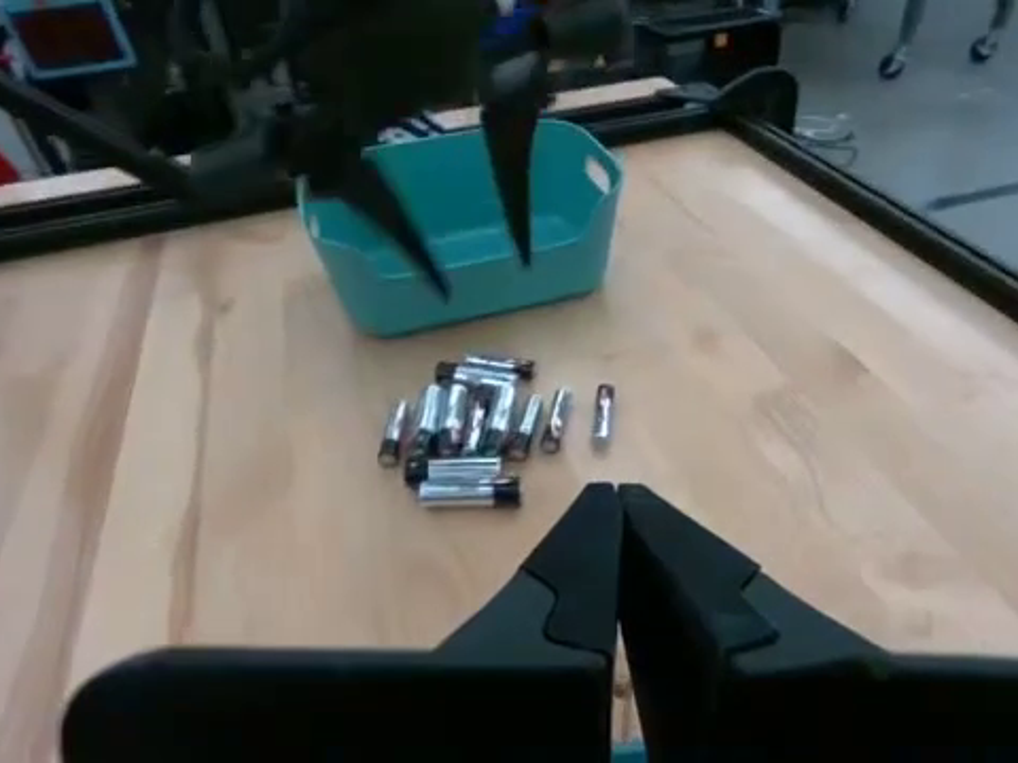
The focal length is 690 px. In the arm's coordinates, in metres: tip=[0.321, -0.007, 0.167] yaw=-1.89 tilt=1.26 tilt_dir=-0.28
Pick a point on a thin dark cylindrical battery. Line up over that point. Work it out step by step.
Thin dark cylindrical battery: at (558, 414)
Going straight down, the gripper lands: below the image
Offset right in the image: about -0.025 m
Offset up in the image: about 0.213 m
Image right, in the arm's axes = (cos(yaw), sin(yaw)) = (cos(-1.89), sin(-1.89)) = (-0.314, -0.949)
Image up, in the arm's axes = (-sin(yaw), cos(yaw)) = (0.949, -0.314)
Move = offset right * image right + offset up * image up = -0.025 * (-0.314, -0.949) + 0.213 * (0.949, -0.314) = (0.210, -0.043) m
Goal = tip + move = (0.321, -0.007) + (0.210, -0.043) = (0.531, -0.050) m
Length of the move = sqrt(0.210^2 + (-0.043)^2) = 0.214 m
Lined up already (within 0.02 m)? 0.214 >= 0.02, so no
